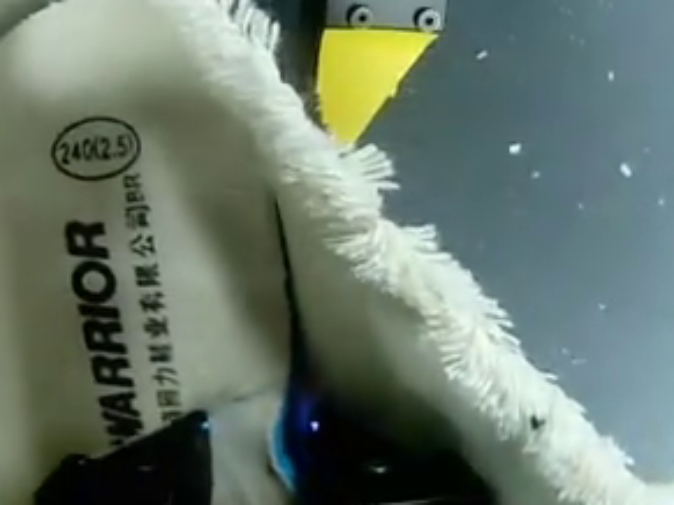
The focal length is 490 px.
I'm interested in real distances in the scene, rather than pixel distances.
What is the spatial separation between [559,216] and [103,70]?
119mm

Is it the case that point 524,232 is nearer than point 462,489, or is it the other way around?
point 462,489

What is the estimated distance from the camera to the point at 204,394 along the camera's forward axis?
9.6 centimetres

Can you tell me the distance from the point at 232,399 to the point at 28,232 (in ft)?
0.177

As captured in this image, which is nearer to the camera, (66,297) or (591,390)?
(66,297)

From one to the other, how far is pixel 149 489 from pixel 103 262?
1.73 inches

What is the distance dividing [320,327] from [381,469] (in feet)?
0.092

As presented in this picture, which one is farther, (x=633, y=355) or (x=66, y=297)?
(x=633, y=355)

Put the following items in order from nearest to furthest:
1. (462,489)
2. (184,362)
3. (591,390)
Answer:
(462,489) → (184,362) → (591,390)

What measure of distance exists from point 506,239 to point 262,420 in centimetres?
7.6

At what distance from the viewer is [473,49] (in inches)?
4.51

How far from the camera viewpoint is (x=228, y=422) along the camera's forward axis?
0.319ft

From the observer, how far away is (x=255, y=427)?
0.324 ft

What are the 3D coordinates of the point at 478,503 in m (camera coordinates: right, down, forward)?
(0.024, 0.040, 0.070)

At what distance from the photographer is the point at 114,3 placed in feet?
0.255

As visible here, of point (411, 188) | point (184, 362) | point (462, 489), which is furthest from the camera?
point (411, 188)

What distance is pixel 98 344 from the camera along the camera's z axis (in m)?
0.088

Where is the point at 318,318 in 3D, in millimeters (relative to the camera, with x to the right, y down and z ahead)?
(-3, 12, 89)

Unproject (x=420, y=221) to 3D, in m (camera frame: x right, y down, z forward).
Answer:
(0.020, -0.007, 0.118)

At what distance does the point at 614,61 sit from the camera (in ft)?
0.411

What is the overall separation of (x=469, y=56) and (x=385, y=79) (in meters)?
0.049

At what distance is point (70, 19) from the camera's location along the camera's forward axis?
0.249 feet

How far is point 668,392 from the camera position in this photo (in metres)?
0.153
